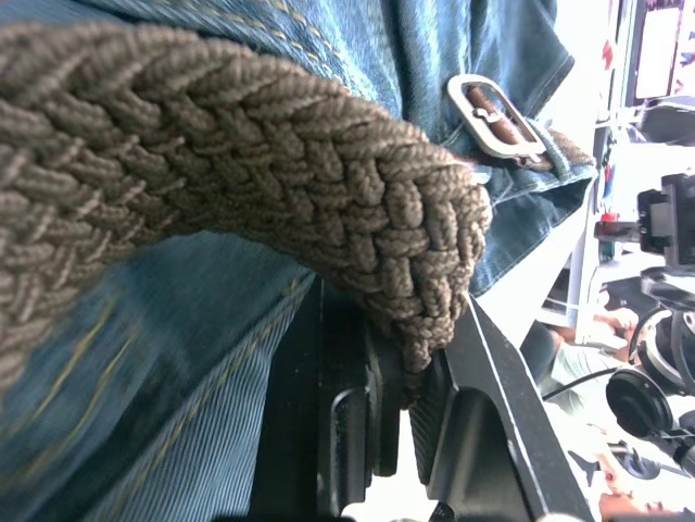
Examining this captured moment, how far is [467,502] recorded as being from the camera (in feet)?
0.21

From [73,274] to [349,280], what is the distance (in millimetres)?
39

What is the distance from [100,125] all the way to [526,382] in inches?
2.60

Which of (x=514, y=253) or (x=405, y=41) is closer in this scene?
(x=405, y=41)

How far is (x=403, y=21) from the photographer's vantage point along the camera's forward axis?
0.530 ft

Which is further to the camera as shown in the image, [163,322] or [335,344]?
[163,322]

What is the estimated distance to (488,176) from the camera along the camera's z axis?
0.20m

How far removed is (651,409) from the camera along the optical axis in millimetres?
384

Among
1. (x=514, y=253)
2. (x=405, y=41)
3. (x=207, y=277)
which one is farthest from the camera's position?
(x=514, y=253)

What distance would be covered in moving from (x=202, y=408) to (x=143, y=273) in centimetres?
3.2

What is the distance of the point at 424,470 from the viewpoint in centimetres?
6.9

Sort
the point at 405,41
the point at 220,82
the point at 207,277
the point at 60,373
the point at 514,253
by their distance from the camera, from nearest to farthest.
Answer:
the point at 220,82 → the point at 60,373 → the point at 207,277 → the point at 405,41 → the point at 514,253

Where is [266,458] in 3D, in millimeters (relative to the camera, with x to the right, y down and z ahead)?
(-10, 25, 55)

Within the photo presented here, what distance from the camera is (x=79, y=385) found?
0.08 m

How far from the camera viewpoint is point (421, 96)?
17.8 centimetres

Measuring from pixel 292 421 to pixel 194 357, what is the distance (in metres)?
0.05

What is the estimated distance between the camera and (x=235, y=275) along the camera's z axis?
0.328ft

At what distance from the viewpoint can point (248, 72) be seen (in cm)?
5.4

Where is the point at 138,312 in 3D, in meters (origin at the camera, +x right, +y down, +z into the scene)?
(-0.041, 0.010, 0.086)

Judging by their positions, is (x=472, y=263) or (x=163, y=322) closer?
(x=472, y=263)

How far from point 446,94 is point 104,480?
18.2 centimetres

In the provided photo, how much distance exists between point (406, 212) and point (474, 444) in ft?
0.11

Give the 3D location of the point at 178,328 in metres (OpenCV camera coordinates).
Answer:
(-0.035, 0.014, 0.092)
